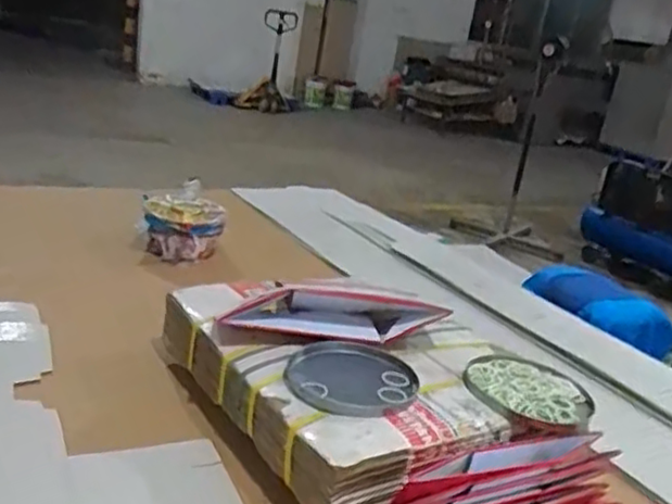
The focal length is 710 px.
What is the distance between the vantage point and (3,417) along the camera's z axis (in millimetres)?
941

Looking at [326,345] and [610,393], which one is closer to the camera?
[326,345]

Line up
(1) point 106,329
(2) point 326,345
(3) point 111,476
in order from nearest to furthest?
(3) point 111,476 < (2) point 326,345 < (1) point 106,329

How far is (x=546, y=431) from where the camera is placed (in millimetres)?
908

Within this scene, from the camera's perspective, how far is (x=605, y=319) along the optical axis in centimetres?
222.6

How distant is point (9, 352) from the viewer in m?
1.111

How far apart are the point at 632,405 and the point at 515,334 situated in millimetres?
260

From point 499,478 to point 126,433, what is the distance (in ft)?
1.677

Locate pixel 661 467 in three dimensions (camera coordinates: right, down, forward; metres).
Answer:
(0.484, 0.321, 1.073)

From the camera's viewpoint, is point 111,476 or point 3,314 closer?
point 111,476

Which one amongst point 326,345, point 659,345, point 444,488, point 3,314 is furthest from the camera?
point 659,345

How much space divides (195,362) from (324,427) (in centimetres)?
32.8

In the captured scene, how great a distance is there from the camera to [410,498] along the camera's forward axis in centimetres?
75.1

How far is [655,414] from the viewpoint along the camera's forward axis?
1.192 meters

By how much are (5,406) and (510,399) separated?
2.257 feet

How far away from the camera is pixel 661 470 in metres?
1.070

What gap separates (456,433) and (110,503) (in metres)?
0.414

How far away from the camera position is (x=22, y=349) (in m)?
1.125

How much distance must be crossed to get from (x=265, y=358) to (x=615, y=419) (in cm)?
58.2

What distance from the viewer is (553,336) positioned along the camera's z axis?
1.535 metres

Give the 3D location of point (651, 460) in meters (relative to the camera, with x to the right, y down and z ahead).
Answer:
(0.474, 0.312, 1.082)

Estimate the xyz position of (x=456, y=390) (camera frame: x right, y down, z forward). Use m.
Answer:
(0.160, 0.184, 0.949)

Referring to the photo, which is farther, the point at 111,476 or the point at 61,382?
the point at 61,382
